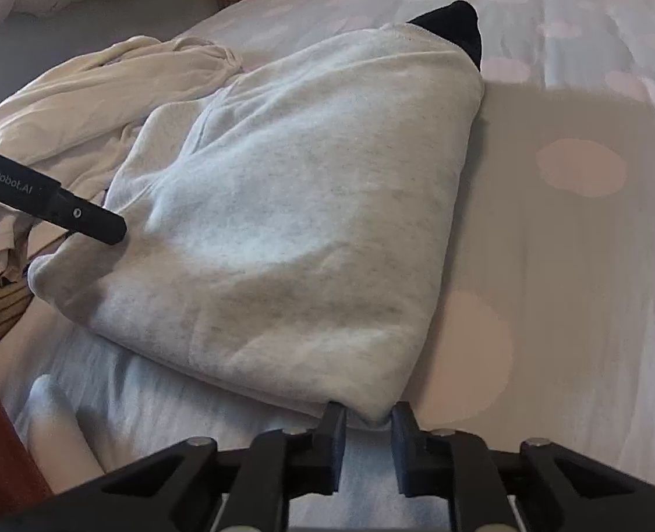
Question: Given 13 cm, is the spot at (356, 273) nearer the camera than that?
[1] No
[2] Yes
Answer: 1

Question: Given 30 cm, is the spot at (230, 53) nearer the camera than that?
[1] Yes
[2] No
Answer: 2

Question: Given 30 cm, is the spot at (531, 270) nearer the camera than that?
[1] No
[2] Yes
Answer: 2

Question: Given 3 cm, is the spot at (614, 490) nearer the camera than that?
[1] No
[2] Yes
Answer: 1

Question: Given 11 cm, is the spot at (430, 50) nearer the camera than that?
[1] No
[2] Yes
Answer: 1

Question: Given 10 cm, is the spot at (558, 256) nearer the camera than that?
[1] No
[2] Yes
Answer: 1

